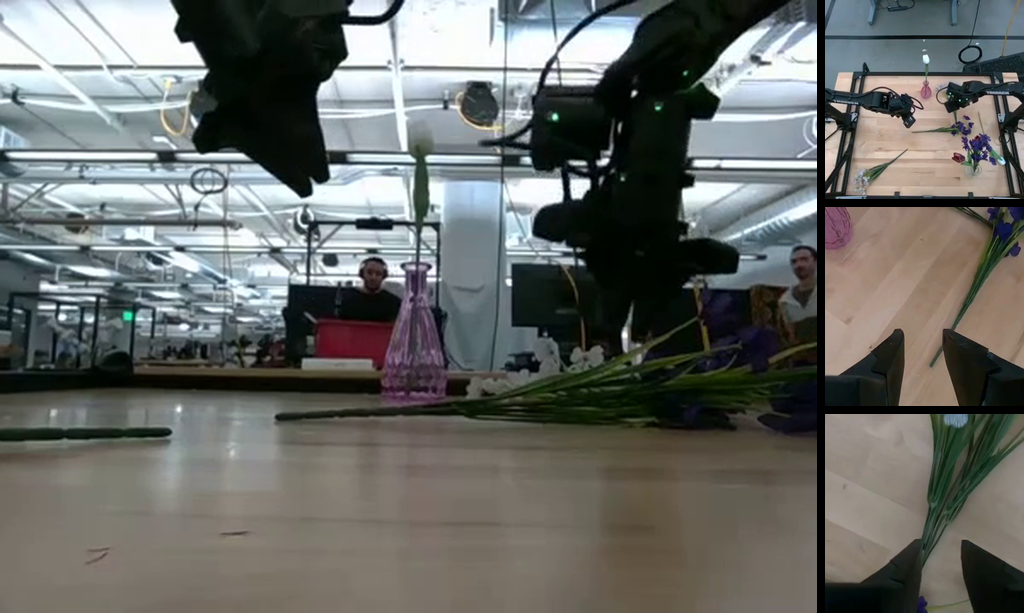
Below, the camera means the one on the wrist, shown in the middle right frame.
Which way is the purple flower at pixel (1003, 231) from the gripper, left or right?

Right, that's it.

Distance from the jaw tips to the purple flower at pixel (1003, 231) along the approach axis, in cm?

Something like 20.5 cm.

